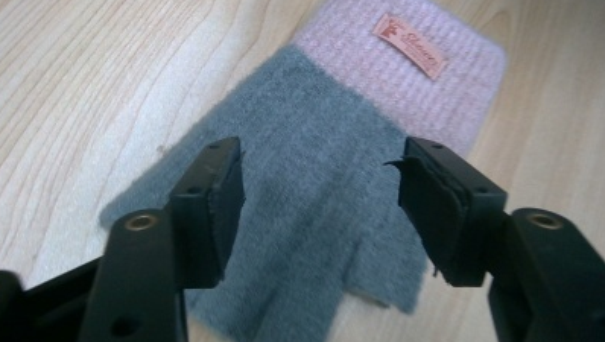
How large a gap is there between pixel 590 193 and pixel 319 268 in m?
0.15

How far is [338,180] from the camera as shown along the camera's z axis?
0.461ft

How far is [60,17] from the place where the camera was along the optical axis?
0.15 metres

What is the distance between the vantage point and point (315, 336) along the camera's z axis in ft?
0.42

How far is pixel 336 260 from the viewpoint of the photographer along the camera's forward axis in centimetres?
13.4

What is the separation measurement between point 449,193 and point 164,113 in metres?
0.12

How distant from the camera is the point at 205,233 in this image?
0.07 m

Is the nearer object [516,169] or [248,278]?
[248,278]

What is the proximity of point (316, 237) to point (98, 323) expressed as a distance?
9.3cm

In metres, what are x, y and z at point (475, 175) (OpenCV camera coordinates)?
(0.041, 0.001, 0.078)

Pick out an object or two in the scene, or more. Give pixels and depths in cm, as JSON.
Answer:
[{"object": "bench", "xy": [76, 84], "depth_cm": 14.4}]

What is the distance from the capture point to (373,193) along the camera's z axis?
141mm

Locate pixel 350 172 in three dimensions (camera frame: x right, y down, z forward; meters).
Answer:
(0.021, 0.001, 0.142)

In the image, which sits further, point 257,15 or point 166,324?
point 257,15

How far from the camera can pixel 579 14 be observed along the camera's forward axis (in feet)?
0.64

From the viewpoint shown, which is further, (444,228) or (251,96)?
(251,96)

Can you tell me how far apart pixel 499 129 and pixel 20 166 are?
8.66 inches

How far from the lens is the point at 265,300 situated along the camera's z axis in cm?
11.8
